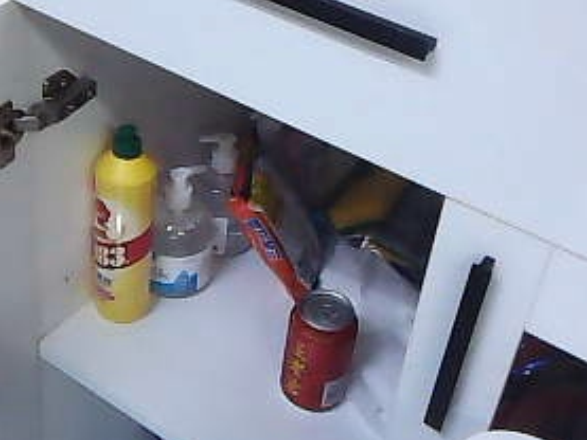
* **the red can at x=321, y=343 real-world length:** 0.12 meters.
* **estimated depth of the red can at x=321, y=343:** 0.90 meters.
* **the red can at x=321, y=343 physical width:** 0.06 meters.
